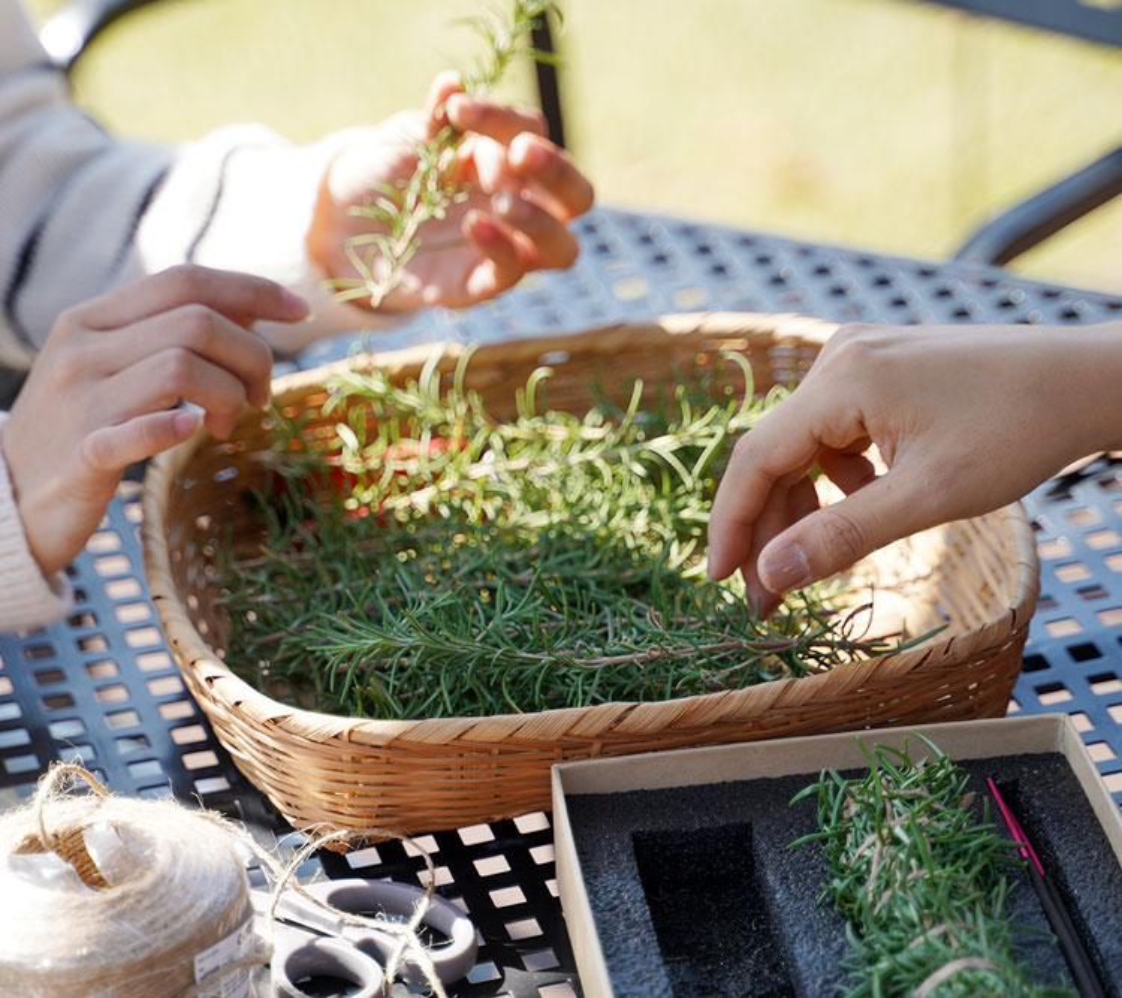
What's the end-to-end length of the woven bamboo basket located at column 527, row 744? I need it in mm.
Roughly 340 mm.

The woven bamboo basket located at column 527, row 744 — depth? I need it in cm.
Roughly 75.0 cm.

